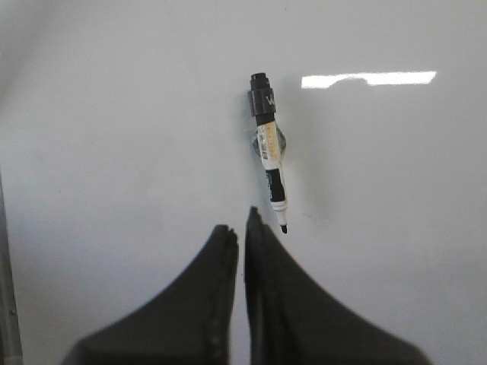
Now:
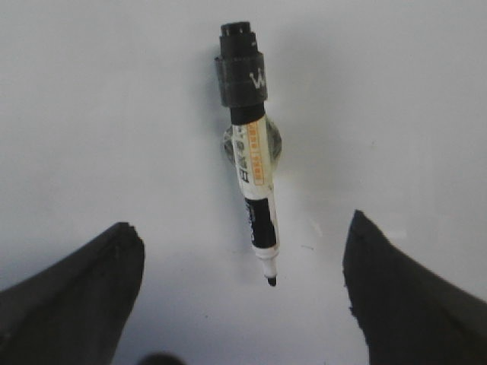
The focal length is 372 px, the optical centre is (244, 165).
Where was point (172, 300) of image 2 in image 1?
hidden
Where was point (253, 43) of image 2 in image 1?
[267, 82]
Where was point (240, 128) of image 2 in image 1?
[261, 126]
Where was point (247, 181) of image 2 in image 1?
[266, 158]
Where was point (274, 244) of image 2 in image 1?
[284, 199]
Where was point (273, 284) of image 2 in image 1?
[285, 232]
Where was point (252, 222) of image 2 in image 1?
[270, 185]
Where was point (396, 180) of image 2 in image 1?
[357, 164]
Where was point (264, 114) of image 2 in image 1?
[274, 120]
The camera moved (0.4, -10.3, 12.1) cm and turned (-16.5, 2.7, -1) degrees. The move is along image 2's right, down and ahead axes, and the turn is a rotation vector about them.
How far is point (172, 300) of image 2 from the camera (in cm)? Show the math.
Match in image 1: hidden, so can't triangulate
Depth ~ 24.6 cm
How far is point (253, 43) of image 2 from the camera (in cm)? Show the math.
Match in image 1: (267, 82)
Lens distortion: small
Corrected for the turn = (267, 82) rotated by (16.5, -2.7, 1) degrees = (254, -41)
Parallax in y = -41 - 43 = -84 px
Pixels from centre = -41 - 165 = -206 px
Depth = (focal length * move down - pixels from centre * move ahead) / parallax = (372 * (-10.3) - (-206) * 12.1) / (-84) = (-3831.6 - (-2492.6)) / (-84) = -1339 / (-84) = 15.9 cm
